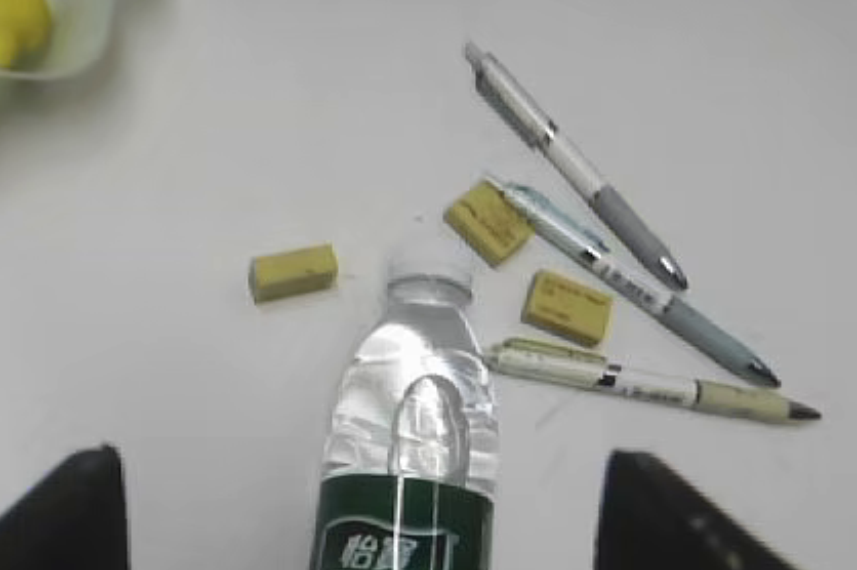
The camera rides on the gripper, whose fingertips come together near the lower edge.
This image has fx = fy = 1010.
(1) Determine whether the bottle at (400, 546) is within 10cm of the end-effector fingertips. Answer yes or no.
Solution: no
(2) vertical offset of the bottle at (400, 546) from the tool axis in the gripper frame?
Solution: 11.9cm down
